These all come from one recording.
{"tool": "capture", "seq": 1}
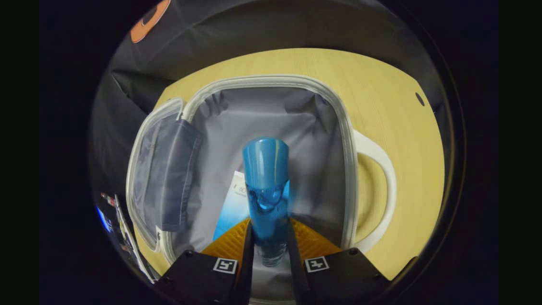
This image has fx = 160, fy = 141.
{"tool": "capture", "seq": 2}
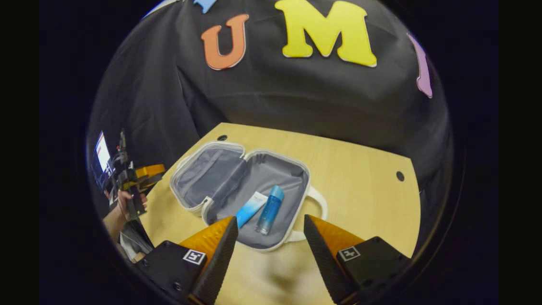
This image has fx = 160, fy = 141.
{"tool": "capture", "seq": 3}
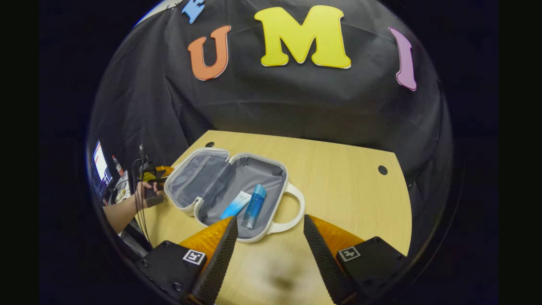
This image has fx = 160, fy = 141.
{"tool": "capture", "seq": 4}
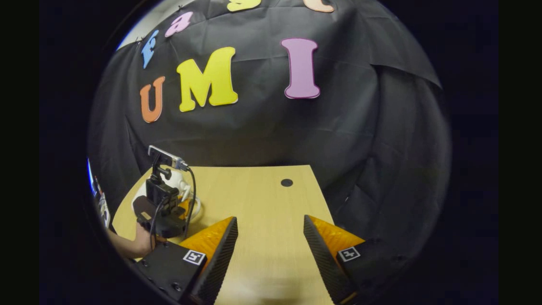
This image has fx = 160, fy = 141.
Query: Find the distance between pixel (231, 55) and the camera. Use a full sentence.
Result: Relative to the camera, pixel (231, 55) sits at a depth of 24.0 in.
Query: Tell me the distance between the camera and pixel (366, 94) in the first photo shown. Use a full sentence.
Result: Pixel (366, 94) in the first photo shown lies at roughly 10.9 in from the camera.
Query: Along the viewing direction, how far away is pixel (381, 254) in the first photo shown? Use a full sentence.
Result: In camera coordinates, pixel (381, 254) in the first photo shown has a depth of 6.0 in.
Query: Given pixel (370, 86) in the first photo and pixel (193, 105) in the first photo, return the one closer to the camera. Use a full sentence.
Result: When pixel (370, 86) in the first photo and pixel (193, 105) in the first photo are compared by distance to the camera, the closer is pixel (193, 105) in the first photo.
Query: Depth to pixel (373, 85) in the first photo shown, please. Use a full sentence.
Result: Looking through the camera, pixel (373, 85) in the first photo shown is about 11.2 in away.
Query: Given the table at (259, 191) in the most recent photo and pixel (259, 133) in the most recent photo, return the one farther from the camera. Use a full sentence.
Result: Comparing pixel (259, 133) in the most recent photo and the table at (259, 191) in the most recent photo, the more distant object is pixel (259, 133) in the most recent photo.
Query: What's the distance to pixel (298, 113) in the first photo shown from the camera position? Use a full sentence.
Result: Along the camera's viewing axis, pixel (298, 113) in the first photo shown is 8.9 in out.
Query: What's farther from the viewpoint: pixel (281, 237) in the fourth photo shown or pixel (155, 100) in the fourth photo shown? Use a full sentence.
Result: As for pixel (281, 237) in the fourth photo shown and pixel (155, 100) in the fourth photo shown, the farther away is pixel (155, 100) in the fourth photo shown.
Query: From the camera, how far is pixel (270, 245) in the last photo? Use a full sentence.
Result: The estimated depth of pixel (270, 245) in the last photo from the camera is 15.9 in.
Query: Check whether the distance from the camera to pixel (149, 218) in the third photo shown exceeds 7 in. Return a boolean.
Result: true
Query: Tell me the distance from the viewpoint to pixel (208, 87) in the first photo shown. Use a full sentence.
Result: Along the camera's viewing axis, pixel (208, 87) in the first photo shown is 8.8 in out.
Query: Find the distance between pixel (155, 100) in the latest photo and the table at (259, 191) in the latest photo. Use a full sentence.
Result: The direct distance between pixel (155, 100) in the latest photo and the table at (259, 191) in the latest photo works out to 33.7 in.
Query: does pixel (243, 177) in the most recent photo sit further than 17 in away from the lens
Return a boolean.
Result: true
